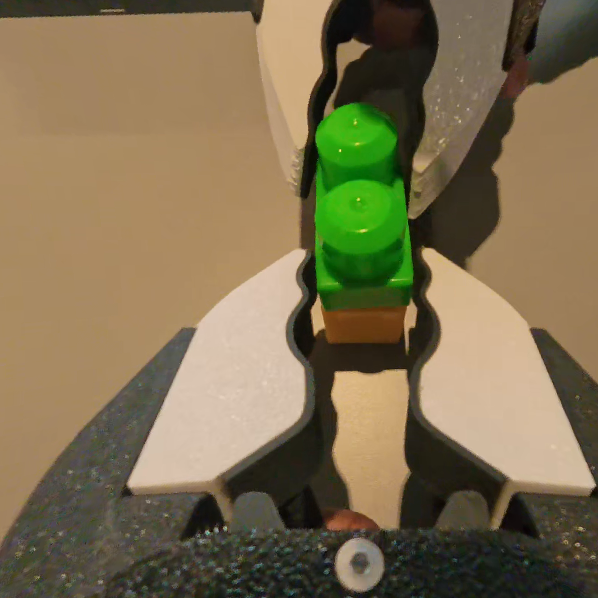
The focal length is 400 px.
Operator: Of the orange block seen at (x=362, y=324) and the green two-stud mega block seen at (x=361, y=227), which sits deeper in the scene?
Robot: The orange block, by depth.
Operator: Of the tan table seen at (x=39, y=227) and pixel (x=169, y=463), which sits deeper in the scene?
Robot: The tan table seen at (x=39, y=227), by depth.
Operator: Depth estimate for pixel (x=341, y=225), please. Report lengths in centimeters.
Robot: 11.0cm from the camera.
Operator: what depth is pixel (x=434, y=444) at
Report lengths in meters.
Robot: It's roughly 0.066m from the lens.
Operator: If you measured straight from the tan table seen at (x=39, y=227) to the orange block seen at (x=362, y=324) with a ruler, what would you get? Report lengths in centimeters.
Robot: Straight line: 17.8cm.
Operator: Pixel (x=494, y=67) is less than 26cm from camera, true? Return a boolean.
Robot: true
